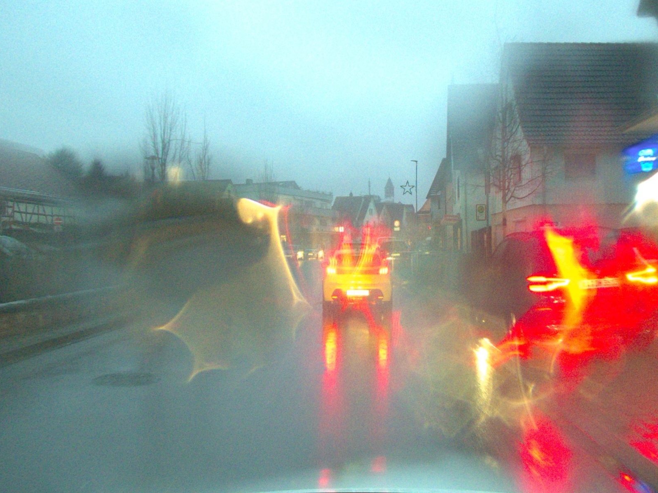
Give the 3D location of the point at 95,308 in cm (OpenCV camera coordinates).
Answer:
(-456, 116, 1318)

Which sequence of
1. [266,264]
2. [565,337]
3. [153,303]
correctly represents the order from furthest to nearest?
[266,264] > [153,303] > [565,337]

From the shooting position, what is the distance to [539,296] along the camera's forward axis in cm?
837

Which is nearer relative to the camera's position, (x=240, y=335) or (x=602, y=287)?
(x=602, y=287)

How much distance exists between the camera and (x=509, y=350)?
9649mm

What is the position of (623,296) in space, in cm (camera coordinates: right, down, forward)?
(369, 60, 819)

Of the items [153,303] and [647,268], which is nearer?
[647,268]

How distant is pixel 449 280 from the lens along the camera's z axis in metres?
25.9

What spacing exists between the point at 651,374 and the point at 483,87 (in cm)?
788

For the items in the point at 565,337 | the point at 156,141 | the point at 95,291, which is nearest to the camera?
the point at 565,337

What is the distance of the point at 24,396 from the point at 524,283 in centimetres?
607

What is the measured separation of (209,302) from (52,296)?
21.7 feet

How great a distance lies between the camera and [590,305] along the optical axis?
323 inches

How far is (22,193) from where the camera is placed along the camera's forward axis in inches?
2338

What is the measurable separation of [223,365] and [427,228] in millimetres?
60841

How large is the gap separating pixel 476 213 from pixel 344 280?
24778 mm

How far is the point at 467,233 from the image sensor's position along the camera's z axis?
127 feet

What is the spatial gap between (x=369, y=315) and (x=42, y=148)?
44.1m

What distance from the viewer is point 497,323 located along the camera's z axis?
11602 millimetres

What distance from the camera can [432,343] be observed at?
34.5 feet

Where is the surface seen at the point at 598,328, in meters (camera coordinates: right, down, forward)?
(3.35, 0.97, 8.14)

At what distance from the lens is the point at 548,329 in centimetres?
825

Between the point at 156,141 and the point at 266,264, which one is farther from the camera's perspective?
the point at 266,264
